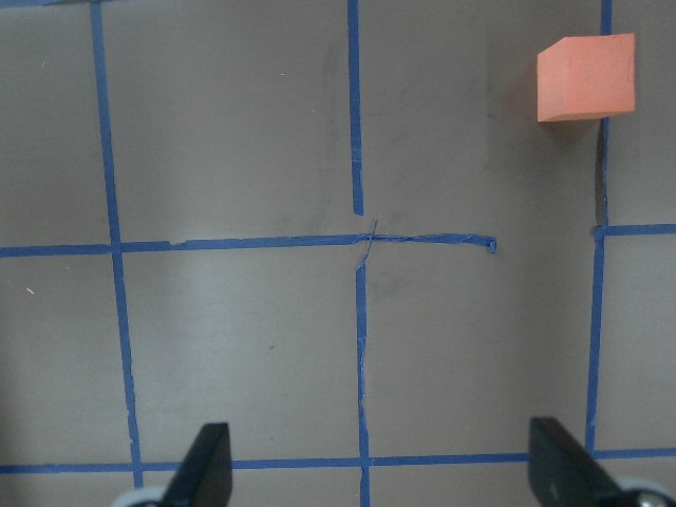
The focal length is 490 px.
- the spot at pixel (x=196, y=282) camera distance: 49.2 cm
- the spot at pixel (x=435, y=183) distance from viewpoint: 47.4 cm
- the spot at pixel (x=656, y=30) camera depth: 45.3 cm
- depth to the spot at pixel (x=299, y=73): 46.1 cm
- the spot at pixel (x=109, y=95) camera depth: 46.6 cm
